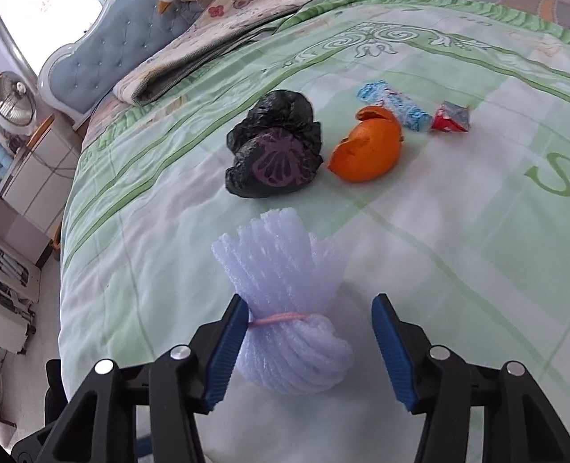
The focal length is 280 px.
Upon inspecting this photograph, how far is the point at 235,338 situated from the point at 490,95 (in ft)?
0.937

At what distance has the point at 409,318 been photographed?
11.8cm

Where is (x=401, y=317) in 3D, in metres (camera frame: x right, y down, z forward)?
(0.056, 0.042, 0.120)

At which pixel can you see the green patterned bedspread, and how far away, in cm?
[510,230], 11.7 cm

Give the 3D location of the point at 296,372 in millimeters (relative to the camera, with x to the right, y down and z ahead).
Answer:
(4, 61, 107)

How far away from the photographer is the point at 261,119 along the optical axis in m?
0.181

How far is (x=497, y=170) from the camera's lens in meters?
0.139

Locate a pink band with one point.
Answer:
(281, 316)

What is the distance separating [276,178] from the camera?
17.7cm

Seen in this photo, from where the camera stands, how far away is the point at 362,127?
0.542 feet

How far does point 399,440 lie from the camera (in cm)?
8.7

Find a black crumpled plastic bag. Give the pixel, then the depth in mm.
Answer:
(274, 152), 172 mm

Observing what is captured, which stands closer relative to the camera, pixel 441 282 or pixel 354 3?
pixel 441 282

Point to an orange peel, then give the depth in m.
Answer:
[366,148], 0.159 m

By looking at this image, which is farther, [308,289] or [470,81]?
[470,81]

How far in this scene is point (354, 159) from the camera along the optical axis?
0.537ft

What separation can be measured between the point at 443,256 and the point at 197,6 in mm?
1657

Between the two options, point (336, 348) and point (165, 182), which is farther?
point (165, 182)

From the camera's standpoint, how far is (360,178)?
0.172 metres

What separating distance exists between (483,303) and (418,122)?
0.139 m

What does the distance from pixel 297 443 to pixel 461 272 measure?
119 mm
